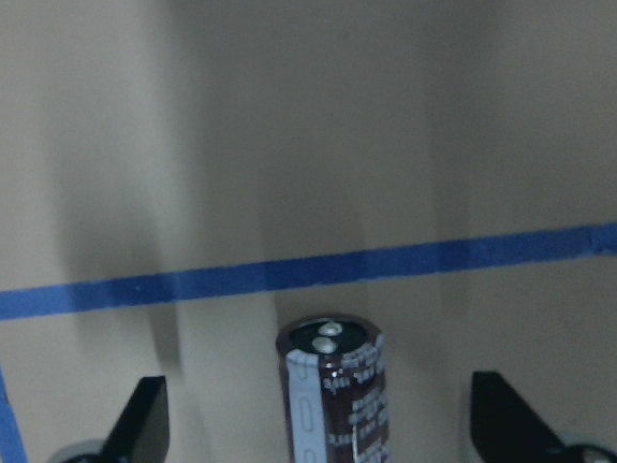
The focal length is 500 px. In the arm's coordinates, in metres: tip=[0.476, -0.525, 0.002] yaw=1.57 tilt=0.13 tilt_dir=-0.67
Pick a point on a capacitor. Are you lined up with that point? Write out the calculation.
Capacitor: pixel (336, 394)
Going straight down, the gripper lands at: (314, 385)
Gap right in the picture ~ 0.007 m
Gap up in the picture ~ -0.001 m
Picture right, in the arm's axes = (cos(yaw), sin(yaw)) = (cos(1.57), sin(1.57)) = (0.001, 1.000)
Picture up, in the arm's axes = (-sin(yaw), cos(yaw)) = (-1.000, 0.001)
Move = gap right * picture right + gap up * picture up = 0.007 * (0.001, 1.000) + (-0.001) * (-1.000, 0.001) = (0.001, 0.007) m
Goal = tip + move = (0.476, -0.525) + (0.001, 0.007) = (0.477, -0.518) m
Length of the move = sqrt(0.001**2 + 0.007**2) = 0.007 m
Lined up (within 0.02 m)? 0.007 < 0.02, so yes
